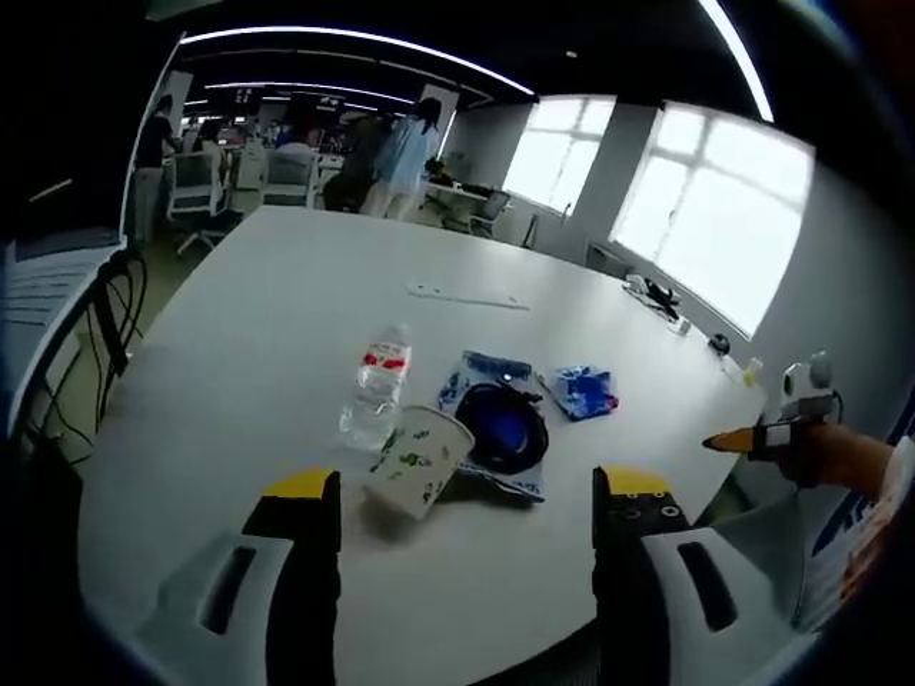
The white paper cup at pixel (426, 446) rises 77 mm from the table.
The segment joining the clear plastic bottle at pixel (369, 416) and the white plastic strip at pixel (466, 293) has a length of 442 mm.
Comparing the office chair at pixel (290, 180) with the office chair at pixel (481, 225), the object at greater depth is the office chair at pixel (481, 225).
